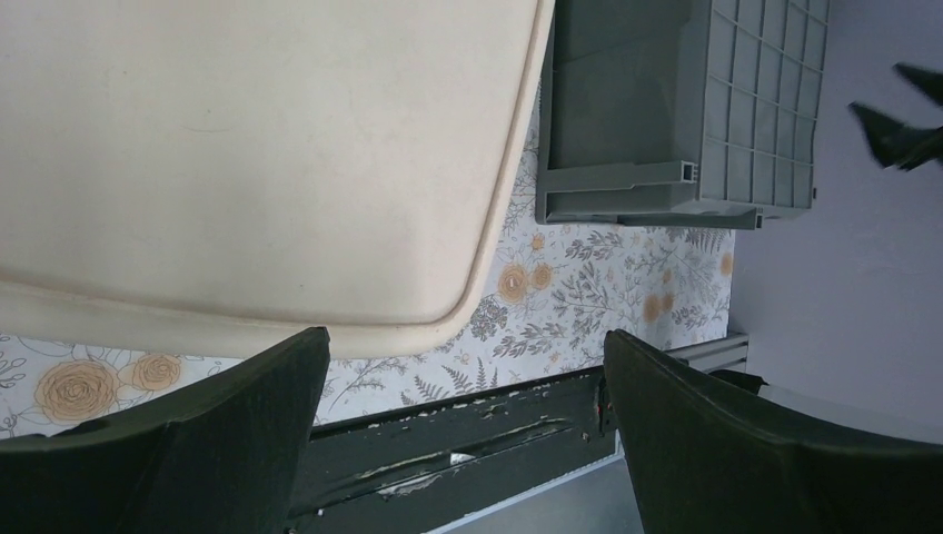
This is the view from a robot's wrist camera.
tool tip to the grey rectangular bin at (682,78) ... 35 cm.
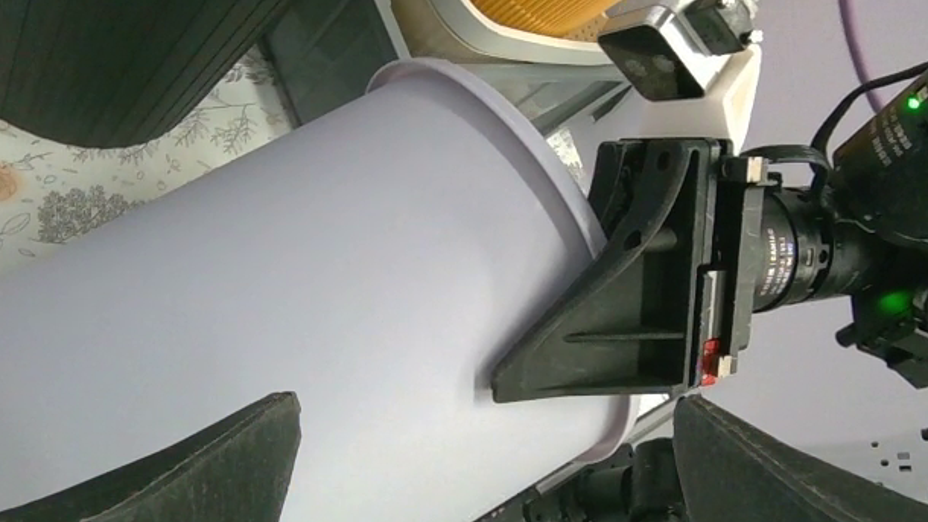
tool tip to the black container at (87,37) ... 35 cm.
